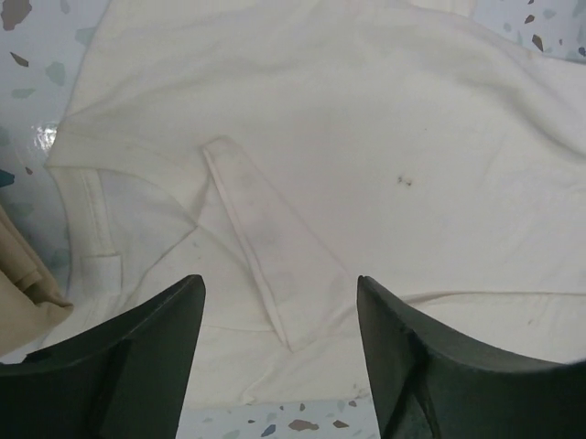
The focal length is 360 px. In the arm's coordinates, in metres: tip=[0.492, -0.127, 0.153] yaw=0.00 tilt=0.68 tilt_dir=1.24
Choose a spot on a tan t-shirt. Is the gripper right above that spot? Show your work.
Tan t-shirt: pixel (19, 293)
Spot straight below the gripper: (241, 219)
Offset right in the image ≈ -0.125 m
Offset up in the image ≈ -0.022 m
Image right, in the arm's axes = (cos(yaw), sin(yaw)) = (cos(0.00), sin(0.00)) = (1.000, 0.000)
Image up, in the arm's axes = (-sin(yaw), cos(yaw)) = (0.000, 1.000)
Move = offset right × image right + offset up × image up = -0.125 × (1.000, 0.000) + (-0.022) × (0.000, 1.000) = (-0.125, -0.022) m
Target = tip + move = (0.492, -0.127) + (-0.125, -0.022) = (0.367, -0.149) m
Length of the move = √((-0.125)² + (-0.022)²) = 0.127 m
Lined up (within 0.02 m)? 0.127 ≥ 0.02, so no
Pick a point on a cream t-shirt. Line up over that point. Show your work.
Cream t-shirt: pixel (367, 137)
Spot straight below the gripper: (241, 219)
Offset right in the image ≈ 0.103 m
Offset up in the image ≈ 0.063 m
Image right, in the arm's axes = (cos(yaw), sin(yaw)) = (cos(0.00), sin(0.00)) = (1.000, 0.000)
Image up, in the arm's axes = (-sin(yaw), cos(yaw)) = (0.000, 1.000)
Move = offset right × image right + offset up × image up = 0.103 × (1.000, 0.000) + 0.063 × (0.000, 1.000) = (0.103, 0.063) m
Target = tip + move = (0.492, -0.127) + (0.103, 0.063) = (0.595, -0.064) m
Length of the move = √(0.103² + 0.063²) = 0.121 m
Lined up before moving (within 0.02 m)? 0.121 ≥ 0.02, so no
